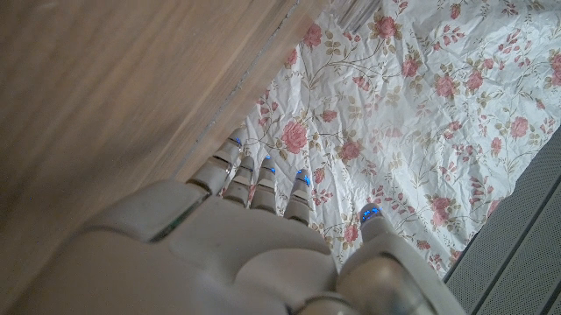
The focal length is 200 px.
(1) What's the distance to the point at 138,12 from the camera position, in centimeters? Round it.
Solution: That's 9 cm.
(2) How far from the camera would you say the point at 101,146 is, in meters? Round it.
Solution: About 0.12 m from the camera.
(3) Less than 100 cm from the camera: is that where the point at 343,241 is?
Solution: yes
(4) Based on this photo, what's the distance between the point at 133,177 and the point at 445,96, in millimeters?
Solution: I get 755 mm.
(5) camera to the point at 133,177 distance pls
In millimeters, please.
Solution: The point at 133,177 sits about 180 mm away.
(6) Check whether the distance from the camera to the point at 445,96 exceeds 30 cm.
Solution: yes
